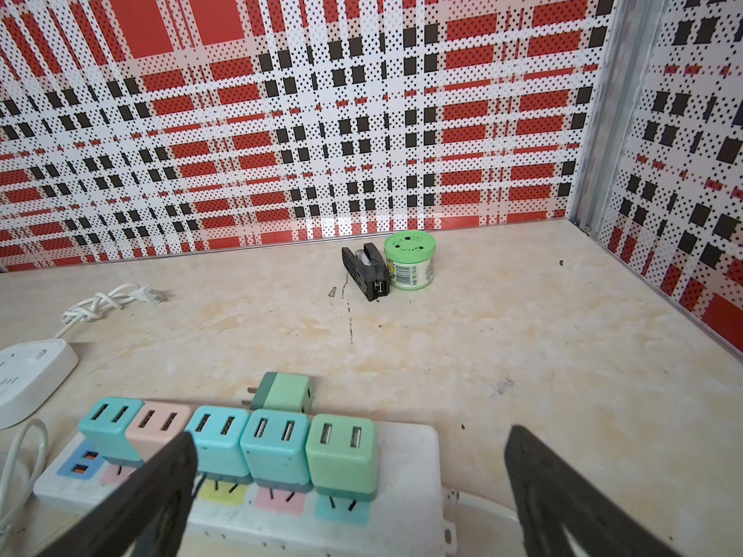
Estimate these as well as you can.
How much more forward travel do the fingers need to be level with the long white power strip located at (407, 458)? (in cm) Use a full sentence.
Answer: The forward distance from the fingertips along the tool axis to the long white power strip located at (407, 458) is 7.4 centimetres.
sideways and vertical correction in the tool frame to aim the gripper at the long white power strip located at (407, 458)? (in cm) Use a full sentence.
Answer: To center the long white power strip located at (407, 458) on the tool axis, the gripper moves 4.2 centimetres right and 11.5 centimetres down.
